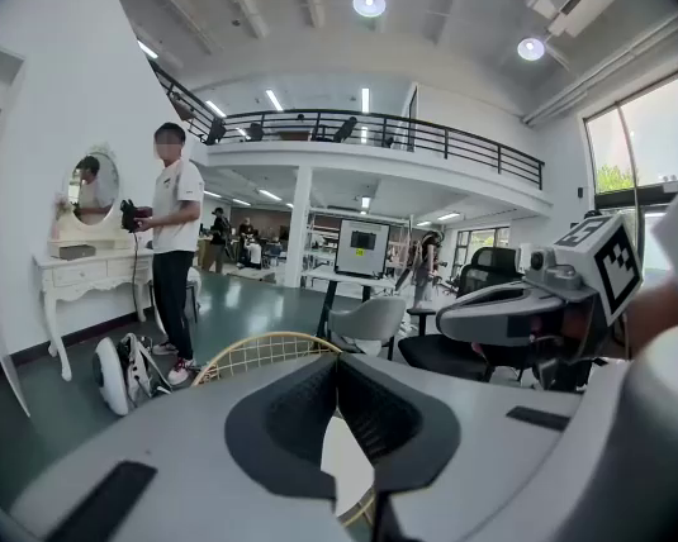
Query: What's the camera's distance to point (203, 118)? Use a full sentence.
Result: The distance between the lens and point (203, 118) is 123.3in.
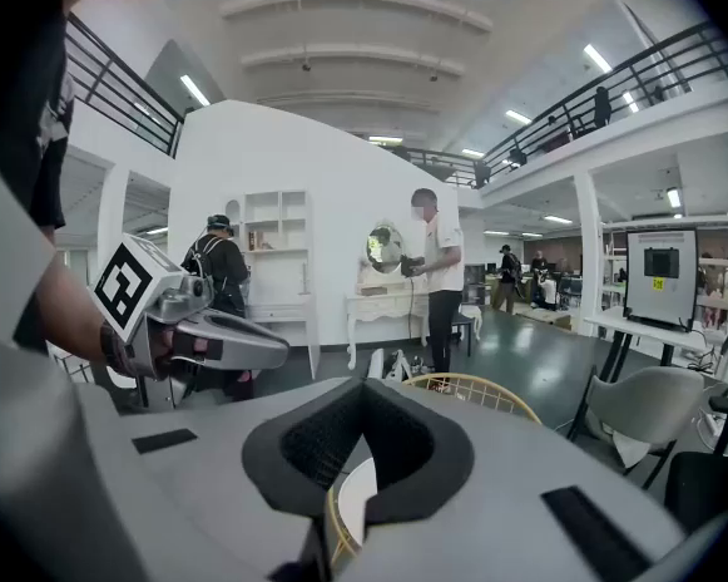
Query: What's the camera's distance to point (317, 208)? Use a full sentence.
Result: The distance between the lens and point (317, 208) is 79.4in.
